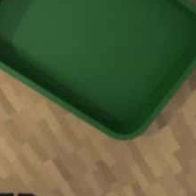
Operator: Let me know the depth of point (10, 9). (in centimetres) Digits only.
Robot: 37.3
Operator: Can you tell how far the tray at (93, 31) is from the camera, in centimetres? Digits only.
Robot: 39.6
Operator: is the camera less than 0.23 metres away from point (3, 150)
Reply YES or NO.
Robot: NO.
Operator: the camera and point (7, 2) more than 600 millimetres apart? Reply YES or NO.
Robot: NO.
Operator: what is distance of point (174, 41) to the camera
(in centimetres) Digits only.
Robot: 41.6
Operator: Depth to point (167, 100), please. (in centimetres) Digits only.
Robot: 39.7
